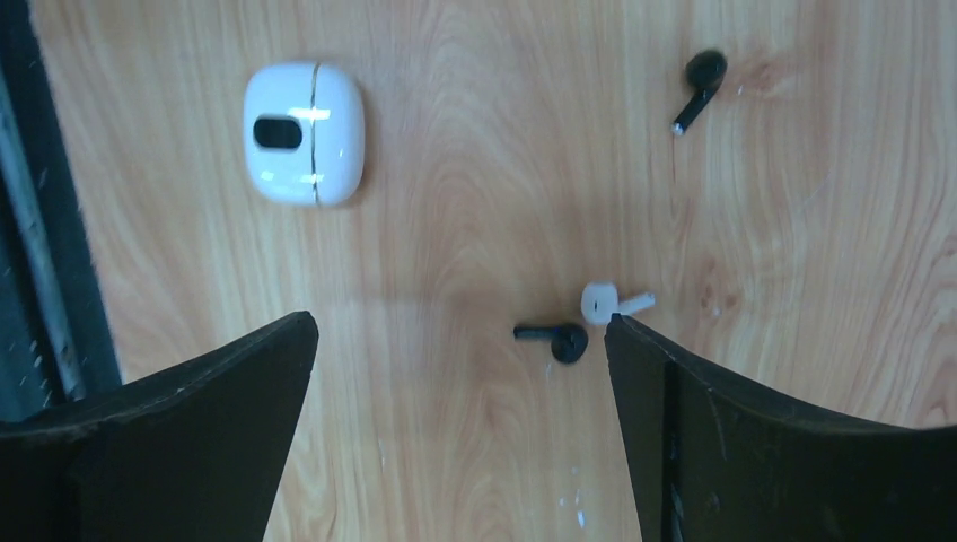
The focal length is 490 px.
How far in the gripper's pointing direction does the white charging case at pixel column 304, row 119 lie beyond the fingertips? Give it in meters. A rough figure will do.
0.07 meters
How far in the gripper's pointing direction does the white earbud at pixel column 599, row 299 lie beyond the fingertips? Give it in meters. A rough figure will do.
0.04 meters
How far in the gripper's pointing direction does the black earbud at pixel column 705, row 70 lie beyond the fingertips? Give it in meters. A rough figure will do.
0.09 meters
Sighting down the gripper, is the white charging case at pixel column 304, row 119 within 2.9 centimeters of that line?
No
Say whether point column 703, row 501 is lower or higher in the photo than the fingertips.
Lower
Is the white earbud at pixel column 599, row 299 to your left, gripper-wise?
No
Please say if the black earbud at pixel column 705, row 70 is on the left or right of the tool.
Right
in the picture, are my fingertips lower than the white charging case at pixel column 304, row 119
Yes
